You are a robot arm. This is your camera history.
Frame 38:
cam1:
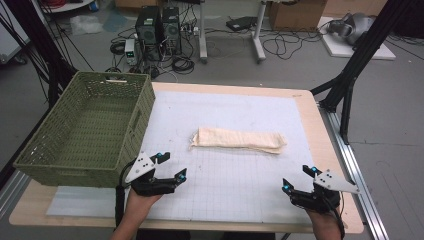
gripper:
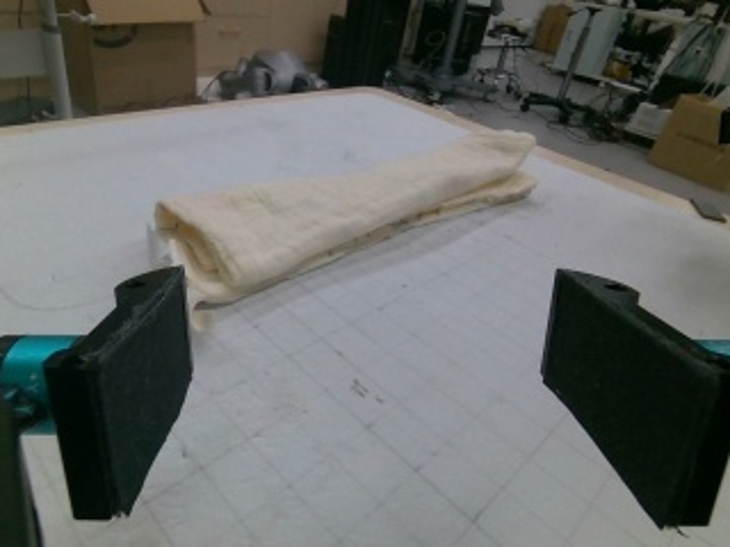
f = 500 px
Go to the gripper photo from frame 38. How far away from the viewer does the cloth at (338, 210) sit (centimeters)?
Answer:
It's about 29.2 centimetres away.
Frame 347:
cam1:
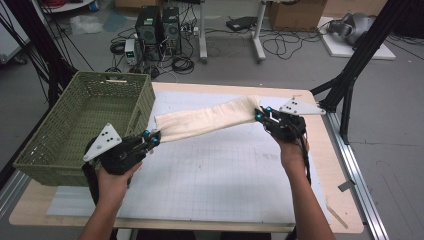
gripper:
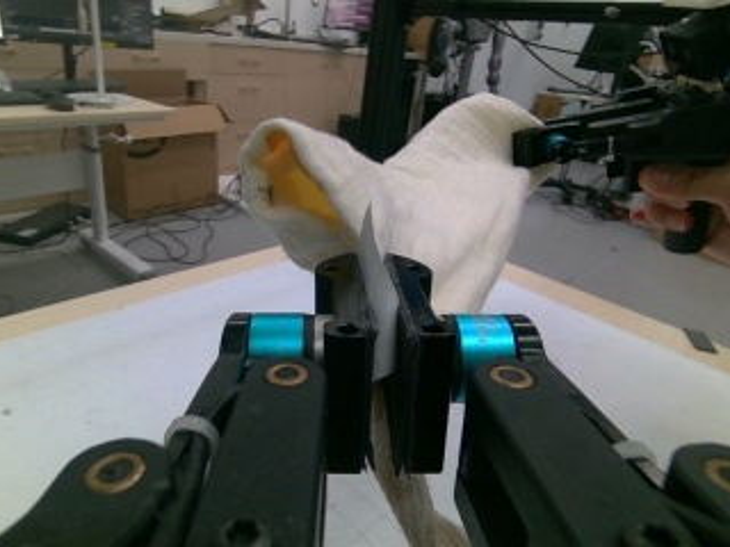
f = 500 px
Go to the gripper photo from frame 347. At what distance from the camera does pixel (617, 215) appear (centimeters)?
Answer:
Roughly 340.6 centimetres from the viewpoint.
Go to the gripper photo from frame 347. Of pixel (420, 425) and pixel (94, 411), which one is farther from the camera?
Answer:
That would be pixel (94, 411).
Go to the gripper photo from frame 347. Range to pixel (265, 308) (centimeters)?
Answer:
It's about 48.8 centimetres away.
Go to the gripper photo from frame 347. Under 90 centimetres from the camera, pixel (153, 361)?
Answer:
yes
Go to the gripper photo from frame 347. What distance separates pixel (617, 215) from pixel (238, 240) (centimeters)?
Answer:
roughly 251.7 centimetres
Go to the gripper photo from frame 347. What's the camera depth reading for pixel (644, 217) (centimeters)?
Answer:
The depth is 37.4 centimetres.
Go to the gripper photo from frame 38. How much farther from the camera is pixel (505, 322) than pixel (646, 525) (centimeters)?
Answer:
Close to 8.5 centimetres.
